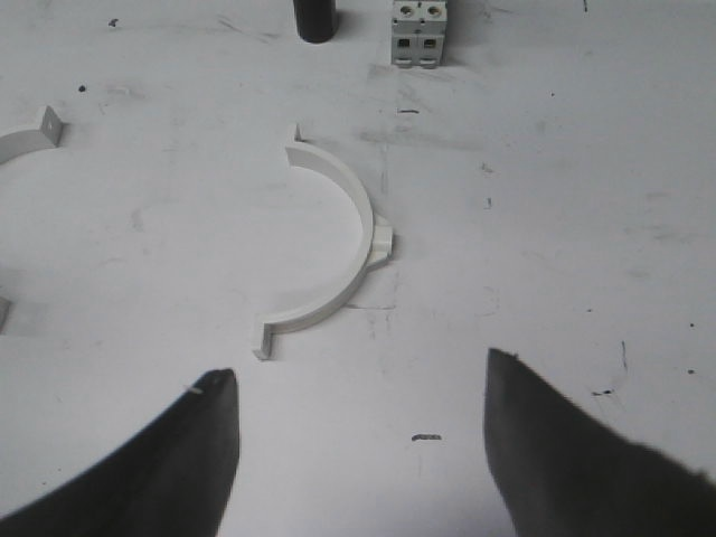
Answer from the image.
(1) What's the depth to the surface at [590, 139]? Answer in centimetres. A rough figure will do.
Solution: 37 cm.
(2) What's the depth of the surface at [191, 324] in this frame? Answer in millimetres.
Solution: 323 mm.
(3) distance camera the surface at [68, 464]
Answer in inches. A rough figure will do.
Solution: 12 in.
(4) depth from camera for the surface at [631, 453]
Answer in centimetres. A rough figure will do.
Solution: 8 cm.
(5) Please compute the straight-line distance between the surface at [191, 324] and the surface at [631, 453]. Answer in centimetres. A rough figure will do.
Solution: 28 cm.
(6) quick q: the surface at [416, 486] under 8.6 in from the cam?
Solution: No.
